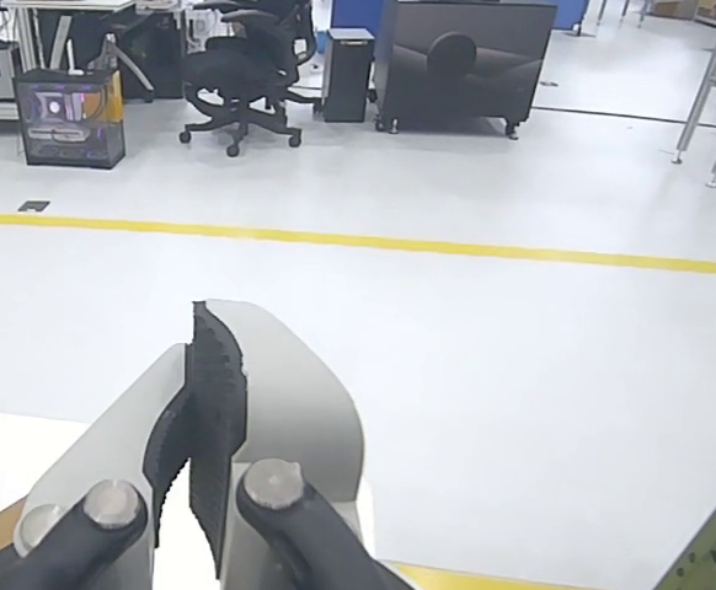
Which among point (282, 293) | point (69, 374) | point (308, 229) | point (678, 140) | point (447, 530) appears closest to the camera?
point (447, 530)

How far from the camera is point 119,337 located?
164.4 cm

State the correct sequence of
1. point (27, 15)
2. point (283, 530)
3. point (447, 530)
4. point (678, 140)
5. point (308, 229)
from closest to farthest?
point (283, 530), point (447, 530), point (308, 229), point (27, 15), point (678, 140)

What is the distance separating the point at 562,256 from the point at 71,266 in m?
1.790

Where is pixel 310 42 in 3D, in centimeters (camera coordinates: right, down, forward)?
(-26.5, -132.9, 328.8)

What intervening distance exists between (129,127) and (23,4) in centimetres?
83.1

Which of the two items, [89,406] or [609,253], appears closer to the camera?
[89,406]

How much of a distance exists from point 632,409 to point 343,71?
253.3 centimetres

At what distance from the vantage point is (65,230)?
2.170m

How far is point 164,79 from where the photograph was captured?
12.320ft

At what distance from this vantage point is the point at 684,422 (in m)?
1.667

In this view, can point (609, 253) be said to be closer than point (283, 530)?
No

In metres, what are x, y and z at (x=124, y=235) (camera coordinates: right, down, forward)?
(-0.895, -0.229, 2.187)

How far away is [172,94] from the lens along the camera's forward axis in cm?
381.3

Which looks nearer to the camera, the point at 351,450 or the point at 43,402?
the point at 351,450

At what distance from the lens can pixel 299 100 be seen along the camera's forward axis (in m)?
3.509

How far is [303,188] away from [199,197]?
0.470 metres

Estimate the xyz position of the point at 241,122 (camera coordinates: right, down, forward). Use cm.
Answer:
(-60.6, -88.2, 309.5)

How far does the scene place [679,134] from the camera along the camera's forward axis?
3856 mm

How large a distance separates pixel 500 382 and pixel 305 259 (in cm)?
81.7

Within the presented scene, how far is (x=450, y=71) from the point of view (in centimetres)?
337.2

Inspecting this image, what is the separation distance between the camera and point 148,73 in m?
3.677

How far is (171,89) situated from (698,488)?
11.553 ft
